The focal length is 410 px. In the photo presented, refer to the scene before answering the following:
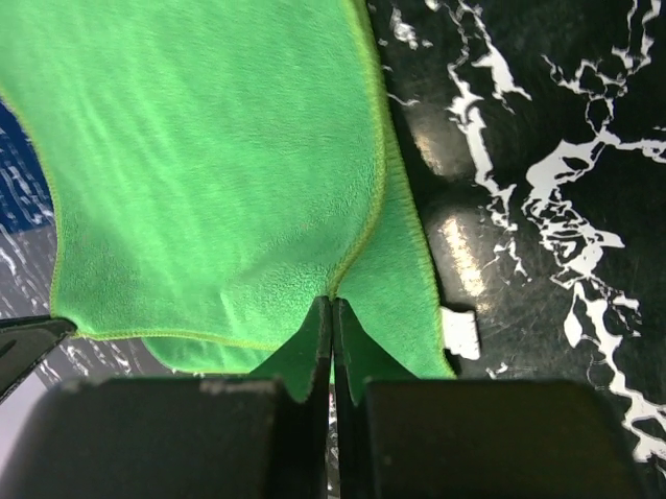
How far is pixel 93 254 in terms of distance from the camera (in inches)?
12.41

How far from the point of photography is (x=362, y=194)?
0.184m

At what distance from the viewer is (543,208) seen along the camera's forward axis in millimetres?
152

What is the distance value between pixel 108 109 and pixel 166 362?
0.209 meters

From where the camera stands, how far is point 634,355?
157mm

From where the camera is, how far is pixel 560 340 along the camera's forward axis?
0.171 m

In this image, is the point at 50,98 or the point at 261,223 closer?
the point at 261,223

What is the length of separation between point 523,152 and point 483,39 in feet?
0.137

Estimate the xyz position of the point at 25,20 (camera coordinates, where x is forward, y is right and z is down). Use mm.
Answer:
(257, -192, -143)

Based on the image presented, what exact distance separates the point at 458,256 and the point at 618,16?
9.8cm

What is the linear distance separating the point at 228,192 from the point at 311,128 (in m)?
0.069

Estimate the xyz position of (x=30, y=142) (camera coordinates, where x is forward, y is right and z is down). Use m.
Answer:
(0.344, -0.254, -0.090)

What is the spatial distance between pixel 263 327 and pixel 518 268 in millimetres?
149

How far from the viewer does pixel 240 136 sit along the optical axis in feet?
0.680

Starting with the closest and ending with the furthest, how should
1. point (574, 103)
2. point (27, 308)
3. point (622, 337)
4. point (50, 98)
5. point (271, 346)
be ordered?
1. point (574, 103)
2. point (622, 337)
3. point (271, 346)
4. point (50, 98)
5. point (27, 308)

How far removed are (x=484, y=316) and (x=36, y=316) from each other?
0.320 metres

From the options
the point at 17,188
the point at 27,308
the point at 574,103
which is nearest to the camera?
the point at 574,103

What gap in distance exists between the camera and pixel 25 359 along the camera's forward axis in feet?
0.972

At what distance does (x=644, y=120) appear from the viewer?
125 millimetres

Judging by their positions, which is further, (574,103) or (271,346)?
(271,346)

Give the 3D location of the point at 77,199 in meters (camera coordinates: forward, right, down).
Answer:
(0.314, -0.196, -0.038)

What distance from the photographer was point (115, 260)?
311 mm
